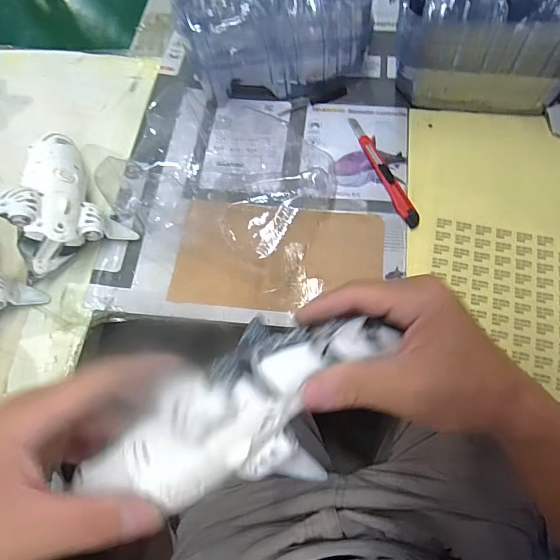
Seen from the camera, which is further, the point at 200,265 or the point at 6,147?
the point at 6,147

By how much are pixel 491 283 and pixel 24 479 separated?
1.234 ft

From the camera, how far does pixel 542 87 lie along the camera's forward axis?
1.275 ft

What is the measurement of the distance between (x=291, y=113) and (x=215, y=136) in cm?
9.4

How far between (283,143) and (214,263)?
0.161 meters

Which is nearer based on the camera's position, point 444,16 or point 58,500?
point 58,500

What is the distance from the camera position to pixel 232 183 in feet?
1.457

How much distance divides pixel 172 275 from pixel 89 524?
23.2 cm

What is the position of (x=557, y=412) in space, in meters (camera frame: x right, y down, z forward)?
(0.169, 0.079, 0.240)

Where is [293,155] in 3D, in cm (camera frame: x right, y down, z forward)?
(1.7, -14.3, 45.1)

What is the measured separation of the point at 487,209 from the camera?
401 millimetres

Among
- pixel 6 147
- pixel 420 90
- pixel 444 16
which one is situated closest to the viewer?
pixel 444 16

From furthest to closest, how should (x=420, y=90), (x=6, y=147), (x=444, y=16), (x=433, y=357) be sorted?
1. (x=6, y=147)
2. (x=420, y=90)
3. (x=444, y=16)
4. (x=433, y=357)

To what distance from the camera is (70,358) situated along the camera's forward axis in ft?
1.324

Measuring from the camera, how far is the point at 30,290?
0.428 m

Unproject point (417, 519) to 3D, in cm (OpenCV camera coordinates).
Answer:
(15.1, 25.6, 45.3)

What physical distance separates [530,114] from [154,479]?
1.656ft

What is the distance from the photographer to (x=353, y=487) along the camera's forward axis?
489 millimetres

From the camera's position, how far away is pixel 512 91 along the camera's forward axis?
0.396 m

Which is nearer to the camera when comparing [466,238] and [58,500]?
[58,500]

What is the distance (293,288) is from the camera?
40.4 centimetres

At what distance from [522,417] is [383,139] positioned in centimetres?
32.5

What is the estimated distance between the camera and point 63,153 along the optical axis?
42.4 cm
